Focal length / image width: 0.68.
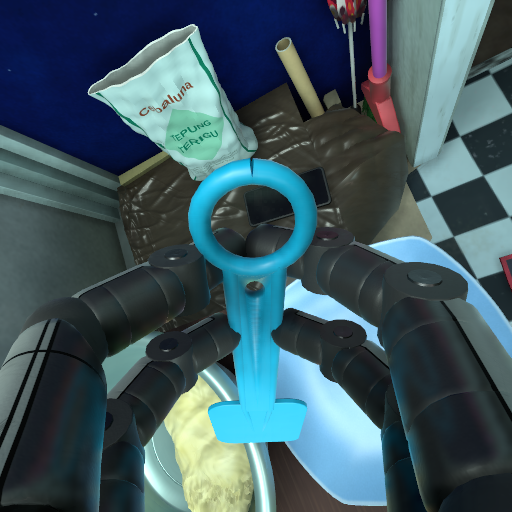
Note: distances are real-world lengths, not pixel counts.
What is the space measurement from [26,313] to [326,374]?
1.810 ft

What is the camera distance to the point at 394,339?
0.229 feet

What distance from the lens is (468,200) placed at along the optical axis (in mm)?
709

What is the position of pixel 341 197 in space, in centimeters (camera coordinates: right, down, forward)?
(14.4, -9.8, 59.9)

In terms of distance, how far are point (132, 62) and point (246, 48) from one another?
0.202m

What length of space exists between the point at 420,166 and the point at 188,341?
0.754m

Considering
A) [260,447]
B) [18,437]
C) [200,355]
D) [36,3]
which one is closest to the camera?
[18,437]

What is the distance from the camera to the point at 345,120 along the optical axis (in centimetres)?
63.9

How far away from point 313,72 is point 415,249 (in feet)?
1.430

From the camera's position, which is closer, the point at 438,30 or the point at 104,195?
the point at 438,30

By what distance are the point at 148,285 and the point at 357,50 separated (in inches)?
27.54

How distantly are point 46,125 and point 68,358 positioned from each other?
2.060 ft

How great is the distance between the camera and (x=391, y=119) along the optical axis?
658mm

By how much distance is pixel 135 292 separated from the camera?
3.45 inches

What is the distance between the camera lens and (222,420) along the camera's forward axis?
22.4 cm

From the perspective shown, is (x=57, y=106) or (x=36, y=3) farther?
(x=57, y=106)

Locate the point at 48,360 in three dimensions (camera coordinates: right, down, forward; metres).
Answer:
(-0.036, 0.018, 0.062)

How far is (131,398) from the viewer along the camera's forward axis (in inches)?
4.04

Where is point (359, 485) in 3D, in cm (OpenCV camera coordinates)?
(11.1, 24.6, 38.2)

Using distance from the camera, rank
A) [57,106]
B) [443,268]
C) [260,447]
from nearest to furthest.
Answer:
[443,268] → [260,447] → [57,106]

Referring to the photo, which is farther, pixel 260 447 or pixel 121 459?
pixel 260 447

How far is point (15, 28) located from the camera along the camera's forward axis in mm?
413

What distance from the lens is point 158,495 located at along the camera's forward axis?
475mm
